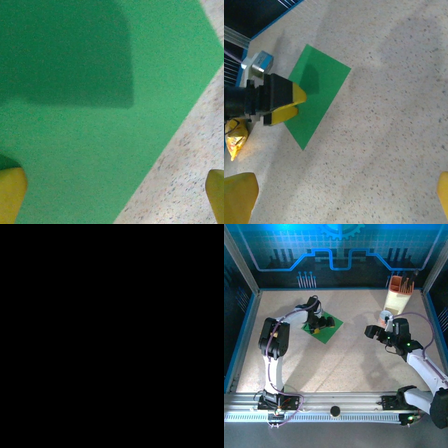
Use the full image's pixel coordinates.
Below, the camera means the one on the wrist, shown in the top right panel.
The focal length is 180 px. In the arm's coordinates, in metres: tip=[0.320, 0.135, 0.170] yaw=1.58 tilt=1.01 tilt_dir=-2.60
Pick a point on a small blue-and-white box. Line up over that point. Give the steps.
Small blue-and-white box: pixel (257, 63)
Where the gripper would land: (434, 180)
Gap right in the image ≈ -0.235 m
Gap up in the image ≈ 0.204 m
Image right, in the arm's axes = (cos(yaw), sin(yaw)) = (cos(1.58), sin(1.58)) = (-0.009, 1.000)
Image up, in the arm's axes = (-sin(yaw), cos(yaw)) = (-1.000, -0.009)
Move = gap right · image right + gap up · image up = -0.235 · (-0.009, 1.000) + 0.204 · (-1.000, -0.009) = (-0.202, -0.237) m
Goal = tip + move = (0.320, 0.135) + (-0.202, -0.237) = (0.118, -0.102) m
Length of the move = √((-0.202)² + (-0.237)²) = 0.311 m
Lined up before the move (within 0.02 m)? 0.311 ≥ 0.02, so no
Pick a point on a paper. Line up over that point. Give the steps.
Paper: pixel (319, 91)
Where the gripper would land: (434, 180)
Gap right in the image ≈ -0.191 m
Gap up in the image ≈ 0.177 m
Image right, in the arm's axes = (cos(yaw), sin(yaw)) = (cos(1.58), sin(1.58)) = (-0.009, 1.000)
Image up, in the arm's axes = (-sin(yaw), cos(yaw)) = (-1.000, -0.009)
Move = gap right · image right + gap up · image up = -0.191 · (-0.009, 1.000) + 0.177 · (-1.000, -0.009) = (-0.175, -0.193) m
Goal = tip + move = (0.320, 0.135) + (-0.175, -0.193) = (0.145, -0.058) m
Length of the move = √((-0.175)² + (-0.193)²) = 0.261 m
Lined up before the move (within 0.02 m)? 0.261 ≥ 0.02, so no
